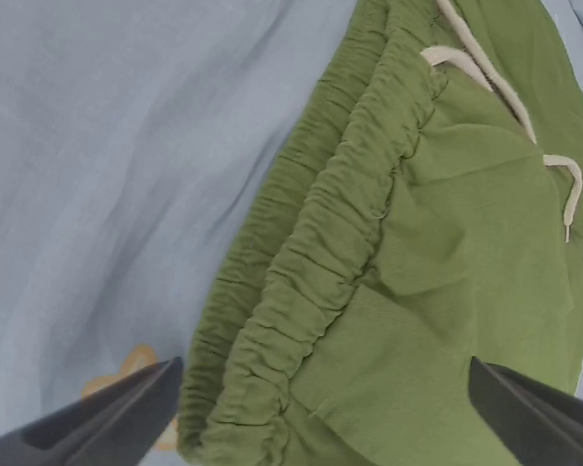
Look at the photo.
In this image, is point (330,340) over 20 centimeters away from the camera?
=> No.
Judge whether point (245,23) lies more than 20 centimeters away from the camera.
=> No.
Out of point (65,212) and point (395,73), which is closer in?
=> Point (65,212).
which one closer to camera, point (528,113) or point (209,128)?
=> Point (209,128).
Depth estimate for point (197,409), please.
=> 9.4 centimeters.
